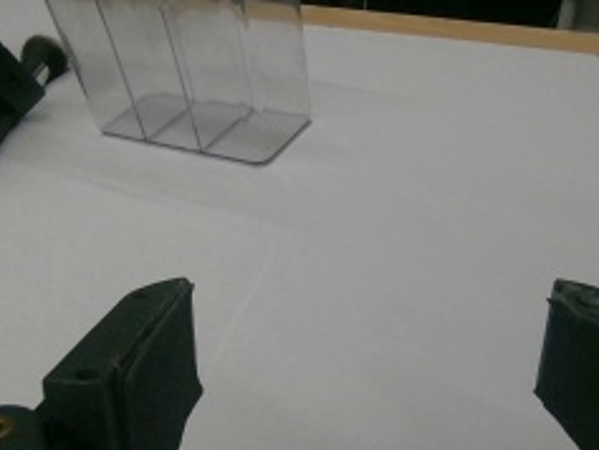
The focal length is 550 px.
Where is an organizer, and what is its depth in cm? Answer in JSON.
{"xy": [190, 66], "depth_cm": 27.0}
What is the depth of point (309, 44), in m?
0.418
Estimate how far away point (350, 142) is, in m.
0.310
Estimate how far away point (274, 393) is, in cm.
19.6
